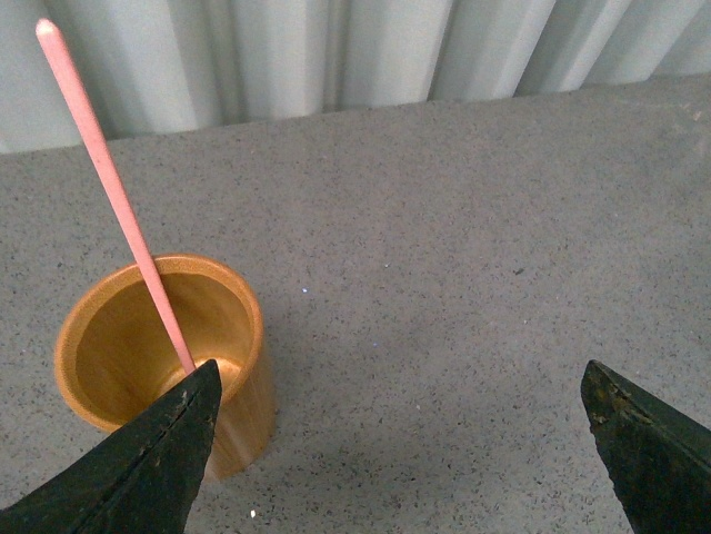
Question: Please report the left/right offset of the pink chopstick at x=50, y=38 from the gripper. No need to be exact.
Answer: 11 cm to the left

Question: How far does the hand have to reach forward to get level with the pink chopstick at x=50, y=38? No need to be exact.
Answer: 9 cm

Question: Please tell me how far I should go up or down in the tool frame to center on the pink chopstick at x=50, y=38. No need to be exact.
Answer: 6 cm up

